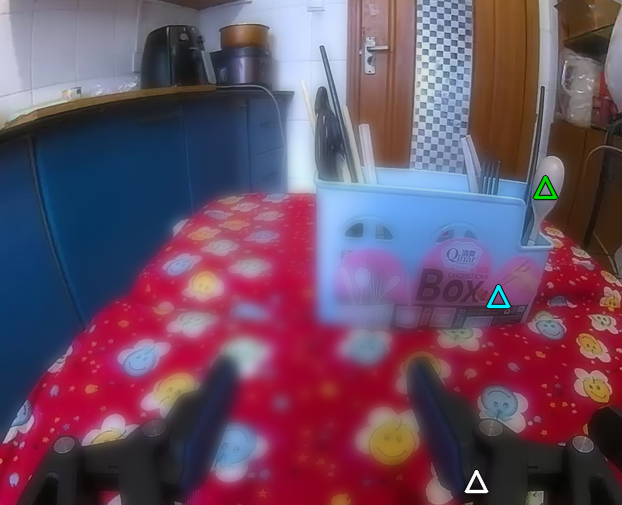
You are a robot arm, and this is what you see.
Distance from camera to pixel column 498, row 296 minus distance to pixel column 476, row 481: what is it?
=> Pixel column 498, row 296 sits deeper in the scene than pixel column 476, row 481, by 173 mm.
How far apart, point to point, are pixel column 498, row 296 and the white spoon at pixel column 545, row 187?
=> The direct distance between pixel column 498, row 296 and the white spoon at pixel column 545, row 187 works out to 104 mm.
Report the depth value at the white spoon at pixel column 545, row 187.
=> The distance between the lens and the white spoon at pixel column 545, row 187 is 224 mm.
